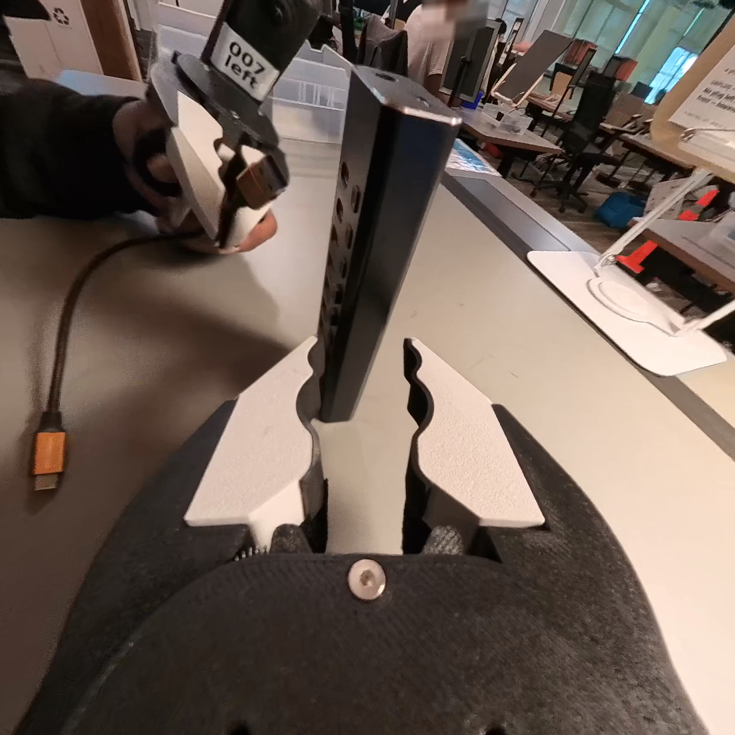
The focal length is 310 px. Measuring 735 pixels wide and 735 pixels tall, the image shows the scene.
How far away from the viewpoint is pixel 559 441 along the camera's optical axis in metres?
0.237

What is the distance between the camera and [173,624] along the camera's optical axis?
0.148ft

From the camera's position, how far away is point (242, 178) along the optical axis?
138mm

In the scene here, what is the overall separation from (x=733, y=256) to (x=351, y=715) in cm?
205.2

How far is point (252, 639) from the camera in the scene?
0.044 meters

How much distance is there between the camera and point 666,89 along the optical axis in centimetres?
447.1

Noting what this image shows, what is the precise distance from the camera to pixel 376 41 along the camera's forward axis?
5.908 ft

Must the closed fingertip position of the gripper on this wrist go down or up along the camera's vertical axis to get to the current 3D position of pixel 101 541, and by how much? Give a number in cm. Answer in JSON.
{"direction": "down", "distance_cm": 9.3}

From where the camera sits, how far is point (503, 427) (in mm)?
87

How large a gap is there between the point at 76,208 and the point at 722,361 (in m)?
0.681

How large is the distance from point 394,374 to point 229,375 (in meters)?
0.120

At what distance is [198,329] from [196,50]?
1.414 feet

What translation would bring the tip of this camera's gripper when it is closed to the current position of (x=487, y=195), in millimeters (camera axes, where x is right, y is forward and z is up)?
(220, 407, 299)

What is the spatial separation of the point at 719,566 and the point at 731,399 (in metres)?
0.219

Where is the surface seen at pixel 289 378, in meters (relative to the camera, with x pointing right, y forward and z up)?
(-0.027, 0.105, -0.004)

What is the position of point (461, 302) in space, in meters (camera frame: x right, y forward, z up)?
(0.099, 0.327, 0.069)

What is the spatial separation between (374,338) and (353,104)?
0.086 metres

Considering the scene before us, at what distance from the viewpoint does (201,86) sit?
0.198m

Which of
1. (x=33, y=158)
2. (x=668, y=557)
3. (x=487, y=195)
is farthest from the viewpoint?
(x=487, y=195)

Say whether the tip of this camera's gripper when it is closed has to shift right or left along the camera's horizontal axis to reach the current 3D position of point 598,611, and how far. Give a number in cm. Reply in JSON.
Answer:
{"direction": "right", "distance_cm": 3.9}

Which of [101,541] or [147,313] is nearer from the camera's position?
[101,541]

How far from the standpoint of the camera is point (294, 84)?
469 millimetres

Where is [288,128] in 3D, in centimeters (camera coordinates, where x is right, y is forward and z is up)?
(-13.2, 51.3, 39.8)

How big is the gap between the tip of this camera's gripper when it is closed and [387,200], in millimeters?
68

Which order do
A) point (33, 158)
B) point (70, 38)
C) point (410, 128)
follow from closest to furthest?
point (410, 128)
point (33, 158)
point (70, 38)

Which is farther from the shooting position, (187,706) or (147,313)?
(147,313)

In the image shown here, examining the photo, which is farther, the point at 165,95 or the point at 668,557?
the point at 668,557
